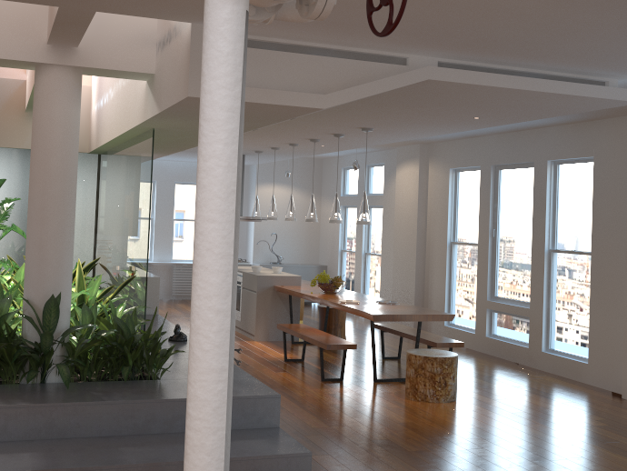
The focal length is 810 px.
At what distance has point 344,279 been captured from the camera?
14297 millimetres

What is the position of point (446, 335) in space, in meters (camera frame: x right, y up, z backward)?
(1.78, -1.34, -10.99)

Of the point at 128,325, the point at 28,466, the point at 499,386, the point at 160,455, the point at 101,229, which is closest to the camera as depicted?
the point at 28,466

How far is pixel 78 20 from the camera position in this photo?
186 inches

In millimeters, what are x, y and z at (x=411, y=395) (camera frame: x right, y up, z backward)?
(869, -1419, -7329)

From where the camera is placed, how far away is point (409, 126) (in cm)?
800

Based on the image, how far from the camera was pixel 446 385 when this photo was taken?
724 centimetres

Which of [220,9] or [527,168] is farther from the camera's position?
[527,168]

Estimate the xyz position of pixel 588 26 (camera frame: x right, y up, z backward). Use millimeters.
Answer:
(1536, 1167, -4507)

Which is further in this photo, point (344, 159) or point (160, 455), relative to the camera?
point (344, 159)

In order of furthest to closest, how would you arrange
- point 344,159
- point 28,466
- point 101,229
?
1. point 344,159
2. point 101,229
3. point 28,466

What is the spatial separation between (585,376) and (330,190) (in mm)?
7179

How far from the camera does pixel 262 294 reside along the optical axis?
1026cm

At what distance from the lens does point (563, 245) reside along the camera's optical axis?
8.99m

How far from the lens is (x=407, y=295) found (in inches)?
463

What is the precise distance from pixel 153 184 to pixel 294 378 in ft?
24.9

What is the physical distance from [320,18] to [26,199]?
8.06 metres

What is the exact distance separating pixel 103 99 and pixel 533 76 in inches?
187

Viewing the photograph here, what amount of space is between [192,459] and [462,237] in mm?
9330

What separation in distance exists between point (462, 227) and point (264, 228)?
4879 mm

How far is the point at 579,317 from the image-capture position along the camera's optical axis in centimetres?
869

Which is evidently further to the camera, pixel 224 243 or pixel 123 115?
pixel 123 115

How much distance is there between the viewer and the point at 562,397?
771cm
